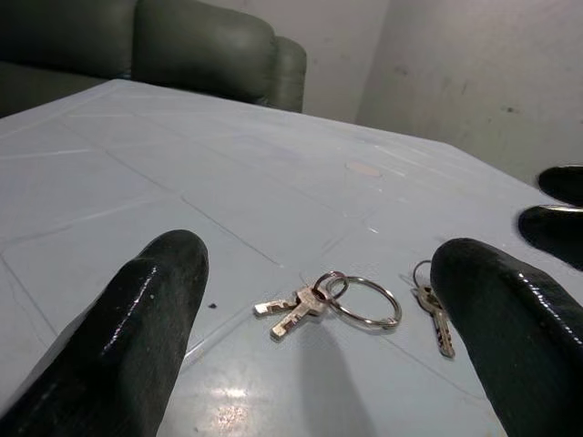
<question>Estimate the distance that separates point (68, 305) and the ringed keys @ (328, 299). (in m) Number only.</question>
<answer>0.115</answer>
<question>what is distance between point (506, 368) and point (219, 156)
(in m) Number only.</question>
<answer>0.354</answer>
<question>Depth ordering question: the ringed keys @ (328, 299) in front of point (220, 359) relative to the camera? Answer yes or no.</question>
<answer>no</answer>
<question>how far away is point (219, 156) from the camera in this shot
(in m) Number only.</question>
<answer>0.392</answer>
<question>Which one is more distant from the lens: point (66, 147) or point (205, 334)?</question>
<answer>point (66, 147)</answer>
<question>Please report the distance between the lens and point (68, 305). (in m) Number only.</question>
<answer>0.150</answer>
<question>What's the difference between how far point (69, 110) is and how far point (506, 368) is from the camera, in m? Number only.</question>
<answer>0.357</answer>
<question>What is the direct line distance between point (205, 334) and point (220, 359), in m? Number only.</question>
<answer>0.014</answer>
